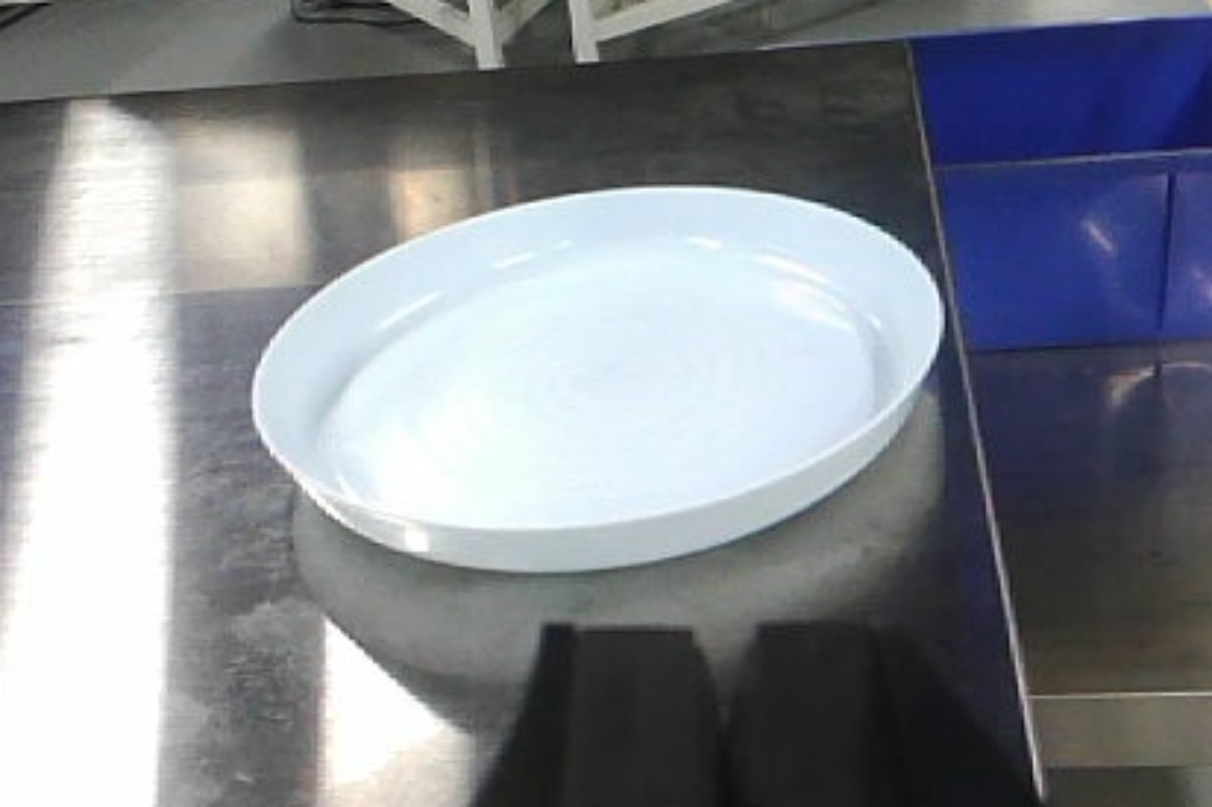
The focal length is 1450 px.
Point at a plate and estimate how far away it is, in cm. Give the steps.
Location: (603, 380)
Endpoints: (269, 446), (940, 312)
Span in pixels = √((940 − 269)² + (446 − 312)²) = 684 px
Real span ≈ 17.3 cm
Depth = focal length × real span ÷ span in pixels = 1450 × 17.3 ÷ 684 = 36.7 cm
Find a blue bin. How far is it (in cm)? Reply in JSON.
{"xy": [1143, 174], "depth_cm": 110.5}
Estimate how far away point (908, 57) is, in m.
0.607
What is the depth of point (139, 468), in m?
0.387
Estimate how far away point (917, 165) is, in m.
0.513
